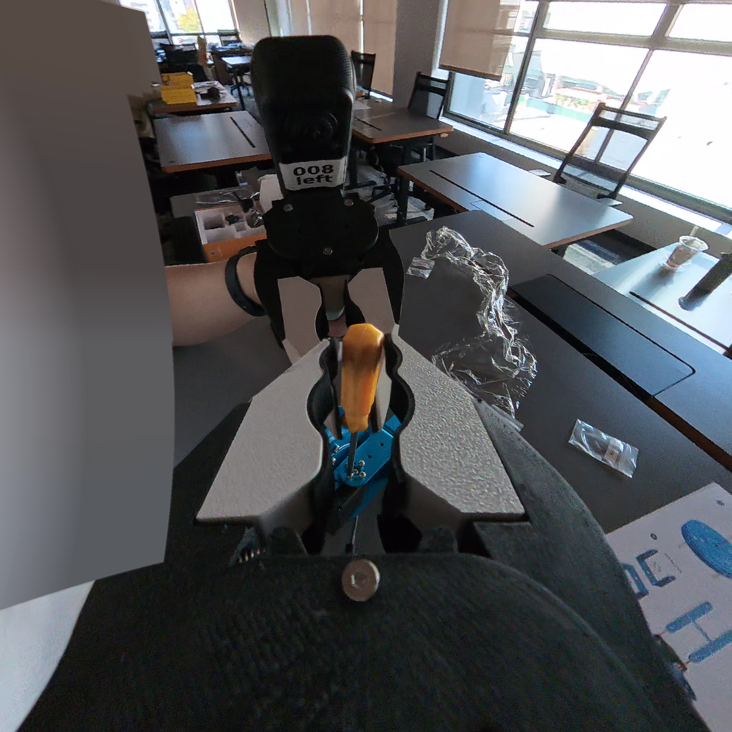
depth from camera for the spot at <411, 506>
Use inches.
2.8in

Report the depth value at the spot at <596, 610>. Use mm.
50mm

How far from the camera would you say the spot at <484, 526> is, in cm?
6.2cm

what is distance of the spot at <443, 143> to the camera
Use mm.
4278mm

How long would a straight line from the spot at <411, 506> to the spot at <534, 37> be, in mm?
4800mm

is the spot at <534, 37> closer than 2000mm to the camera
no

